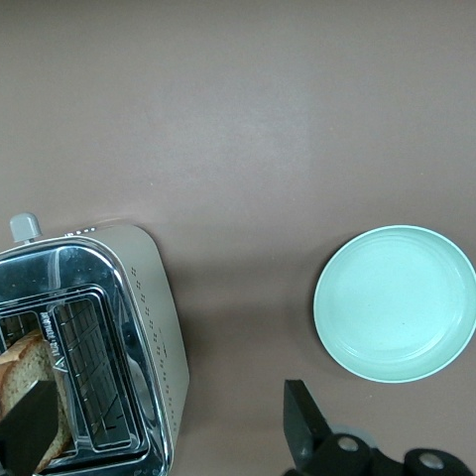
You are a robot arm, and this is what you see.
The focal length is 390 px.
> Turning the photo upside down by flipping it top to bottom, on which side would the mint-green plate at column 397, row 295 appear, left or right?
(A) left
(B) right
(B)
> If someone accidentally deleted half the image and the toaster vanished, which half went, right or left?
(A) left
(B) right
(A)
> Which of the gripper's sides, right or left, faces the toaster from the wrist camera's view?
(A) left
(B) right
(A)
